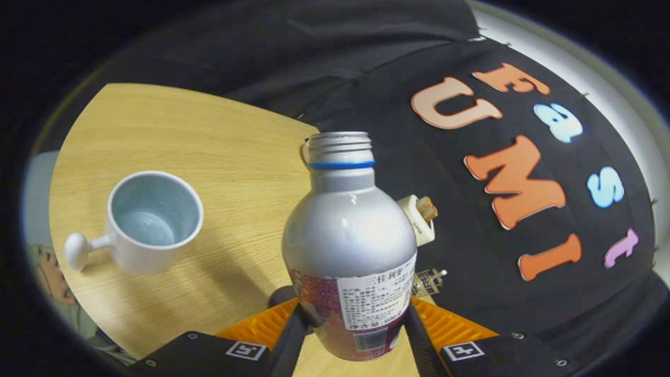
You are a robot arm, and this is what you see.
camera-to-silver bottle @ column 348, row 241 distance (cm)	8.8
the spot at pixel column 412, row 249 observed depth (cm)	10.0
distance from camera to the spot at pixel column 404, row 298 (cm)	10.5
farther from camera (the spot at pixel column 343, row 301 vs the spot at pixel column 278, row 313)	spot at pixel column 278, row 313
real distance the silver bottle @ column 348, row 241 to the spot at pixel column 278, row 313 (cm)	7.9
